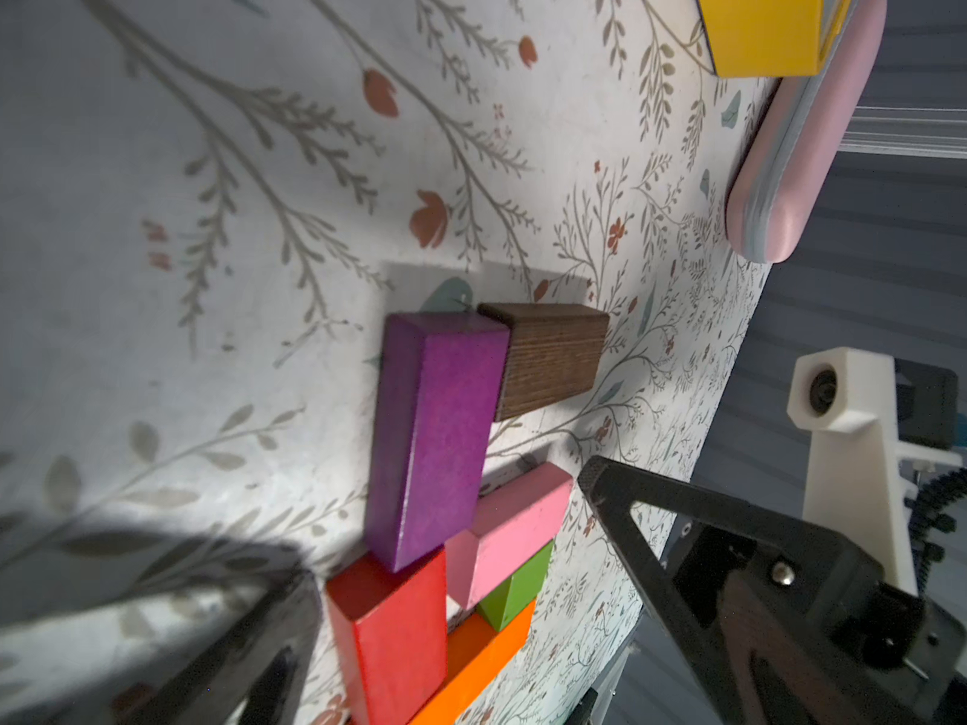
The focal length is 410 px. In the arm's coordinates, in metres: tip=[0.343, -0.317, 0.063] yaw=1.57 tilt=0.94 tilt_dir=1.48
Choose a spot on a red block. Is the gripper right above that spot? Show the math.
Red block: at (391, 635)
Going straight down, the gripper lands at: (443, 530)
Gap right in the picture: about -0.020 m
Gap up in the picture: about -0.021 m
Picture right, in the arm's axes = (cos(yaw), sin(yaw)) = (cos(1.57), sin(1.57)) = (0.001, 1.000)
Picture up, in the arm's axes = (-sin(yaw), cos(yaw)) = (-1.000, 0.001)
Move = gap right * picture right + gap up * picture up = -0.020 * (0.001, 1.000) + (-0.021) * (-1.000, 0.001) = (0.021, -0.020) m
Goal = tip + move = (0.343, -0.317) + (0.021, -0.020) = (0.364, -0.337) m
Distance to move = sqrt(0.021^2 + (-0.020)^2) = 0.029 m
Lined up (within 0.02 m)? 0.029 >= 0.02, so no
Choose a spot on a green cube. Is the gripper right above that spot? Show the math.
Green cube: at (514, 589)
Going straight down, the gripper lands at: (443, 530)
Gap right in the picture: about 0.027 m
Gap up in the picture: about -0.061 m
Picture right, in the arm's axes = (cos(yaw), sin(yaw)) = (cos(1.57), sin(1.57)) = (0.001, 1.000)
Picture up, in the arm's axes = (-sin(yaw), cos(yaw)) = (-1.000, 0.001)
Move = gap right * picture right + gap up * picture up = 0.027 * (0.001, 1.000) + (-0.061) * (-1.000, 0.001) = (0.061, 0.027) m
Goal = tip + move = (0.343, -0.317) + (0.061, 0.027) = (0.404, -0.290) m
Distance to move = sqrt(0.061^2 + 0.027^2) = 0.067 m
Lined up (within 0.02 m)? 0.067 >= 0.02, so no
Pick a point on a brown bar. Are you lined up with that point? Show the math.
Brown bar: at (550, 362)
Going straight down, the gripper lands at: (443, 530)
Gap right in the picture: about 0.046 m
Gap up in the picture: about 0.028 m
Picture right, in the arm's axes = (cos(yaw), sin(yaw)) = (cos(1.57), sin(1.57)) = (0.001, 1.000)
Picture up, in the arm's axes = (-sin(yaw), cos(yaw)) = (-1.000, 0.001)
Move = gap right * picture right + gap up * picture up = 0.046 * (0.001, 1.000) + 0.028 * (-1.000, 0.001) = (-0.028, 0.046) m
Goal = tip + move = (0.343, -0.317) + (-0.028, 0.046) = (0.315, -0.271) m
Distance to move = sqrt((-0.028)^2 + 0.046^2) = 0.054 m
Lined up (within 0.02 m)? 0.054 >= 0.02, so no
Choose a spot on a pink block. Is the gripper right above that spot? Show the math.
Pink block: at (510, 533)
Going straight down, the gripper lands at: (443, 530)
Gap right in the picture: about 0.025 m
Gap up in the picture: about -0.026 m
Picture right, in the arm's axes = (cos(yaw), sin(yaw)) = (cos(1.57), sin(1.57)) = (0.001, 1.000)
Picture up, in the arm's axes = (-sin(yaw), cos(yaw)) = (-1.000, 0.001)
Move = gap right * picture right + gap up * picture up = 0.025 * (0.001, 1.000) + (-0.026) * (-1.000, 0.001) = (0.026, 0.025) m
Goal = tip + move = (0.343, -0.317) + (0.026, 0.025) = (0.369, -0.292) m
Distance to move = sqrt(0.026^2 + 0.025^2) = 0.036 m
Lined up (within 0.02 m)? 0.036 >= 0.02, so no
